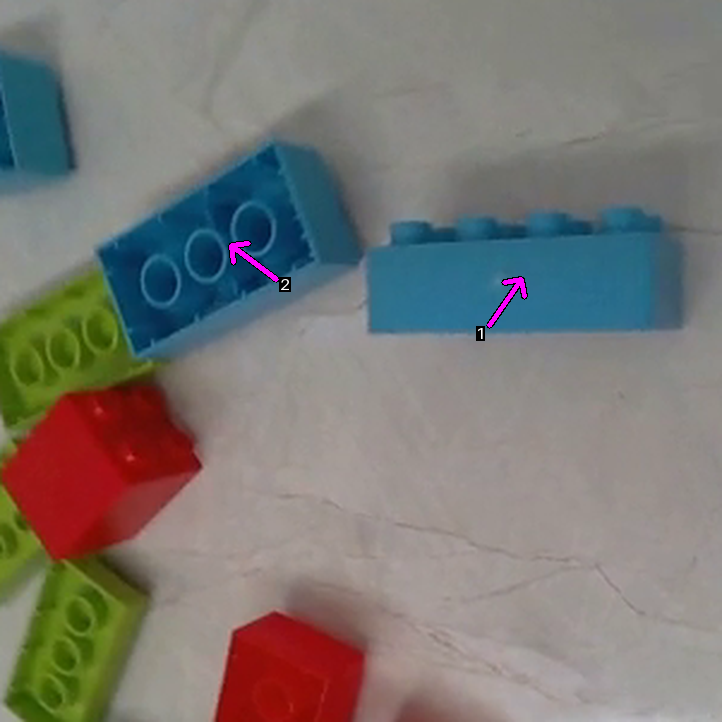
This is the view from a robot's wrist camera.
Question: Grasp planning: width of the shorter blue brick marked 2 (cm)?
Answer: 3.2 cm

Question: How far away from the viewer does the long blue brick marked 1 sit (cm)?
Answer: 19.3 cm

